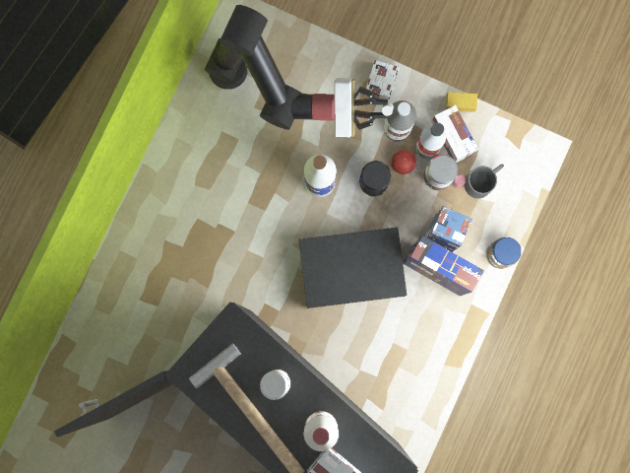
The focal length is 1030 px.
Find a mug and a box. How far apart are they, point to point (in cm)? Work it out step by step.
Mug: pixel (481, 181), depth ≈ 262.2 cm
Box: pixel (456, 134), depth ≈ 256.3 cm
Offset across the image ≈ 13.5 cm
Depth offset = 262.2 - 256.3 = 5.9 cm
Total distance = sqrt(offset across the image^2 + depth offset^2) = sqrt(13.5^2 + 5.9^2) = 14.7 cm
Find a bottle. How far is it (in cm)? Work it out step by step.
Position in the image: (321, 431)
Edges: (304, 431), (338, 431)
Span in pixels = 338 - 304 = 34 px
True span ≈ 6.2 cm
Distance = focal length * true span / span in pixels = 1030 * 6.2 / 34 = 187.8 cm
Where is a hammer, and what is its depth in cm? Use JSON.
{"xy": [244, 404], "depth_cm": 203.3}
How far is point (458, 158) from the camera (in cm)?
255.7
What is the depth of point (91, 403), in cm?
231.3
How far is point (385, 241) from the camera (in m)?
2.549
